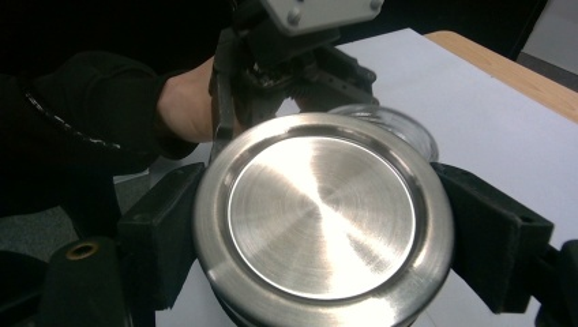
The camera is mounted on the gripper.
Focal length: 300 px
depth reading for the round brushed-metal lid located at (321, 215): 7.7 cm
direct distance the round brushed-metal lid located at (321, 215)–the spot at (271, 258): 1.7 cm
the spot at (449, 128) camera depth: 36.8 cm
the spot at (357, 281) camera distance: 6.8 cm
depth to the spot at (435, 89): 42.6 cm
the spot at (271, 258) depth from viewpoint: 7.1 cm
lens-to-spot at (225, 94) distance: 15.5 cm
